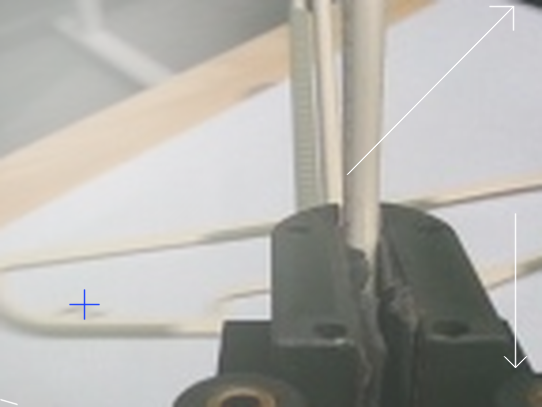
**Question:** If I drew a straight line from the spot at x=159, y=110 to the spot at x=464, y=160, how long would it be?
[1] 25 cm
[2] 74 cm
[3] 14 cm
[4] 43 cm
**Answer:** 1

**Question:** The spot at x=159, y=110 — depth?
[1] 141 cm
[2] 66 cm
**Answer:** 2

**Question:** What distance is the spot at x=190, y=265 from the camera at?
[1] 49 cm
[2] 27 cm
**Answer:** 1

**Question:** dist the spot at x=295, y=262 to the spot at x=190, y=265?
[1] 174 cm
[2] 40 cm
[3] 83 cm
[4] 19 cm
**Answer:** 2

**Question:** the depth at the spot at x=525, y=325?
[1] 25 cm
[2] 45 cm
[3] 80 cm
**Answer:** 2

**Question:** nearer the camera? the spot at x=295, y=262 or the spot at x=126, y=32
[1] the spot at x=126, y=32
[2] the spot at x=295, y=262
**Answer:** 2

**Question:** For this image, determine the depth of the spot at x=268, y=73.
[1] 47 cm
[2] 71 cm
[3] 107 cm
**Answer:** 2

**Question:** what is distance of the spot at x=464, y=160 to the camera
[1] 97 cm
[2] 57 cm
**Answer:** 2

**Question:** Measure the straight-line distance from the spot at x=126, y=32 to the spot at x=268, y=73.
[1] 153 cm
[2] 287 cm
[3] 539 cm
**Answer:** 1

